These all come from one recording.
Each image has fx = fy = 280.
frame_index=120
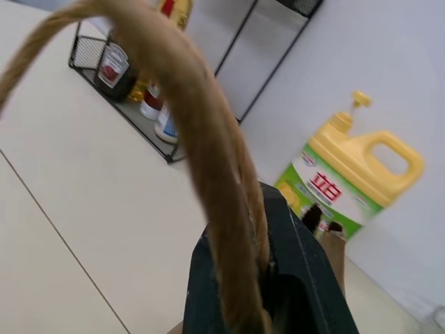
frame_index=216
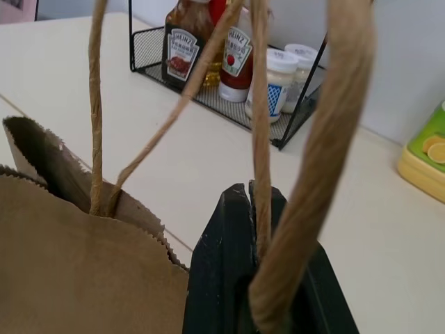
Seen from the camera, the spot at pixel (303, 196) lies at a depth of 0.07 meters.
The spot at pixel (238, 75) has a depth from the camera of 0.45 meters.
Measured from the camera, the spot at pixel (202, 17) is 0.41 meters away.
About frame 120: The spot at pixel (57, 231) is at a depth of 0.28 meters.
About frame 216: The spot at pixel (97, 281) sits 0.12 meters from the camera.
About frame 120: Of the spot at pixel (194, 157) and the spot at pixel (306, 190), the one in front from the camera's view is the spot at pixel (194, 157).
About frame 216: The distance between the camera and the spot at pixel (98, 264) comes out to 0.11 meters.
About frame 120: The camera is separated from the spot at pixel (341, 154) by 0.40 meters.
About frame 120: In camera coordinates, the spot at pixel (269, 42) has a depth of 0.55 meters.
